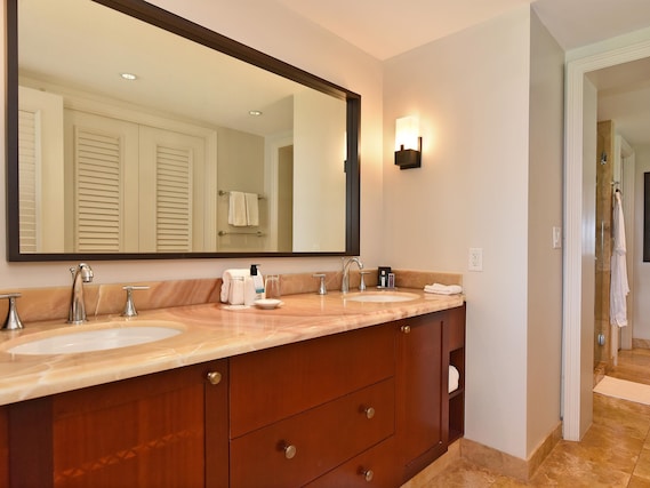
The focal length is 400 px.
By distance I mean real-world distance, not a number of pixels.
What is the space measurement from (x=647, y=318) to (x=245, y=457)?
15.7ft

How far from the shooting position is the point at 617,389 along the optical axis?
10.0ft

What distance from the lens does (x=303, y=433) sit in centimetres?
124

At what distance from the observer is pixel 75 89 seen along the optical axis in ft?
4.41

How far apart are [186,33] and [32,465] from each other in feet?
4.80

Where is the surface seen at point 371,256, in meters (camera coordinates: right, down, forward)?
(0.28, 0.07, 2.38)

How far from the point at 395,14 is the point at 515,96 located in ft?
2.30

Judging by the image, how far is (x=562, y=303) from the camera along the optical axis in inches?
87.5

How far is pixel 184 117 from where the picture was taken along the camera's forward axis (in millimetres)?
1615

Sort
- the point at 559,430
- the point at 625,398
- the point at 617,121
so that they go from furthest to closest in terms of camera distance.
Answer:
1. the point at 617,121
2. the point at 625,398
3. the point at 559,430

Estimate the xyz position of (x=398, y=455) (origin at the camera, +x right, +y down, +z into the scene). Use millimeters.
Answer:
(298, 859, 1624)

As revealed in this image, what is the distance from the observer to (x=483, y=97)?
199 centimetres

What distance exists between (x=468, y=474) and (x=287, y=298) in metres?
1.23

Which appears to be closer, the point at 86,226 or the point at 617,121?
the point at 86,226

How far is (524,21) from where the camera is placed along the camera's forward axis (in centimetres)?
185

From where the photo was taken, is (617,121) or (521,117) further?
(617,121)

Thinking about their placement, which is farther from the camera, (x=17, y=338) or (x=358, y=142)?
(x=358, y=142)

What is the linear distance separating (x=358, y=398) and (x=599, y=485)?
4.43ft

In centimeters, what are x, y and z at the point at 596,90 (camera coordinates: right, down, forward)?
(166, -93, 240)

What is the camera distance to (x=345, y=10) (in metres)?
1.92

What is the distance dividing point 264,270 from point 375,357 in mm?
669

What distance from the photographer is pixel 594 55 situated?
212 cm

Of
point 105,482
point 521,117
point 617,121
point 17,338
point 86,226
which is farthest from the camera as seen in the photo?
point 617,121
